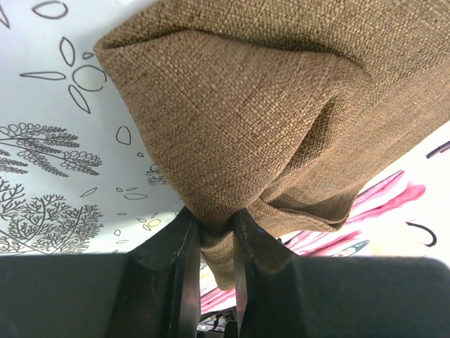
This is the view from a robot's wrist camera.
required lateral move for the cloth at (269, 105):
right
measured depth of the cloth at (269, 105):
0.084 meters
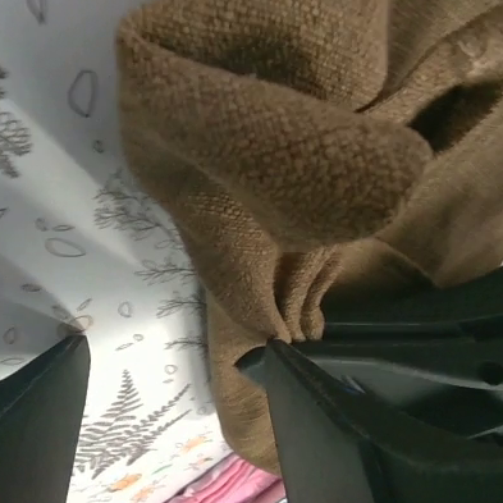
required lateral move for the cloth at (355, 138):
right
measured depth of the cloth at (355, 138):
0.074 meters
